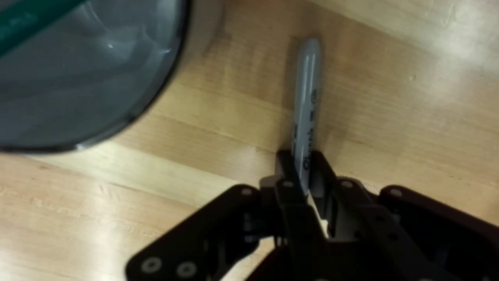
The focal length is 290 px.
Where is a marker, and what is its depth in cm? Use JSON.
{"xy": [309, 54], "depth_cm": 13.8}
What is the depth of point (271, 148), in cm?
16.5
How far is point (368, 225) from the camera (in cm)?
9.2
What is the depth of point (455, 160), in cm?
16.8
